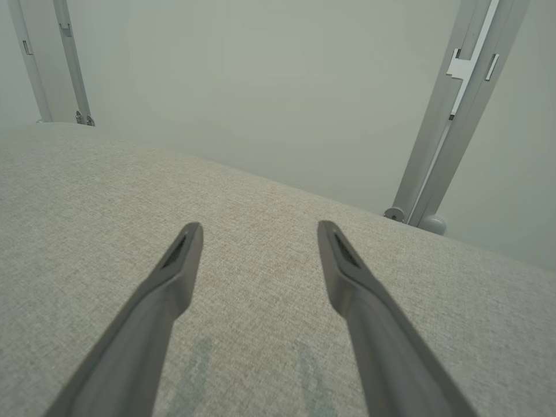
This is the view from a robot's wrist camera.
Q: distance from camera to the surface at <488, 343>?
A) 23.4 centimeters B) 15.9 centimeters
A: B)
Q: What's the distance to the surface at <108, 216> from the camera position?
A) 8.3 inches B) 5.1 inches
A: A)
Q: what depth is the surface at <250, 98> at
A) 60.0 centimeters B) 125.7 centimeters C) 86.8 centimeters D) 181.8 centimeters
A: A)
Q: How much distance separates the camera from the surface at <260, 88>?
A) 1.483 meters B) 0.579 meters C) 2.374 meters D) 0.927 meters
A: B)
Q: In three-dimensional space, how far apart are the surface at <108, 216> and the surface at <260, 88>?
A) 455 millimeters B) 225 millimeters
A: A)
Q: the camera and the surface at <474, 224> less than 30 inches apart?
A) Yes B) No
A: A)
